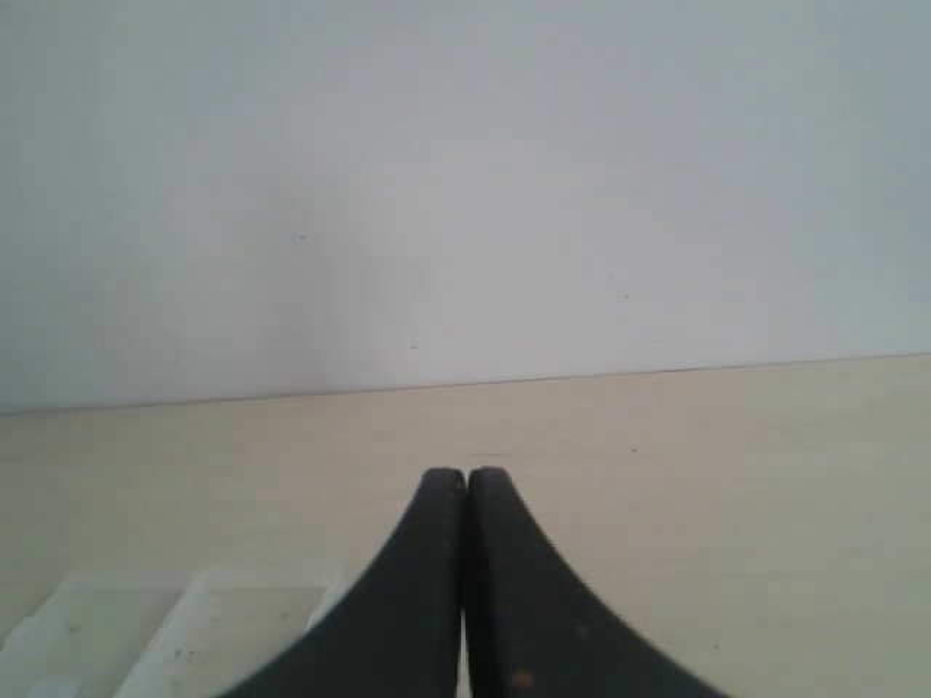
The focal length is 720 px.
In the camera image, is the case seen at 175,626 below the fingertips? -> yes
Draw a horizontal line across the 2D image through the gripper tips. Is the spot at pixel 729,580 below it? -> yes
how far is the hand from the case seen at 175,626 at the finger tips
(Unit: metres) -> 0.386 meters
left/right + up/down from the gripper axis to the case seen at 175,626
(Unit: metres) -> left: 0.169 meters; down: 0.250 meters
